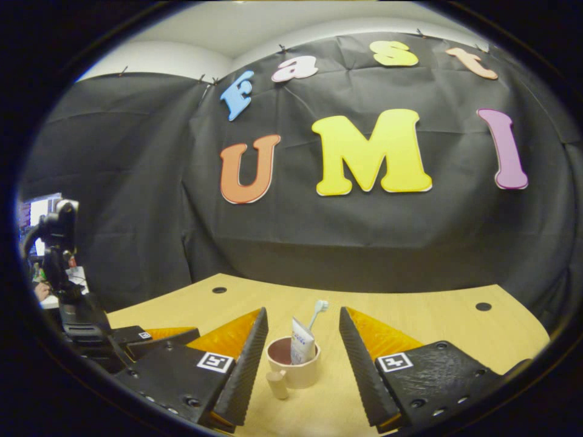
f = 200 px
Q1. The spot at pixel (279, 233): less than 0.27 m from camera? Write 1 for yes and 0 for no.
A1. 0

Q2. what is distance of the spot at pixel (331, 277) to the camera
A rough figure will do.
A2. 57 cm.

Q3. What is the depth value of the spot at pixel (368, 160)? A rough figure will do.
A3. 53 cm.

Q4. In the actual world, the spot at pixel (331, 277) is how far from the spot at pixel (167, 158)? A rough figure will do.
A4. 107 cm.

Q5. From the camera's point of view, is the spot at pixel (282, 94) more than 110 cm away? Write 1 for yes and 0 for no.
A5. 0

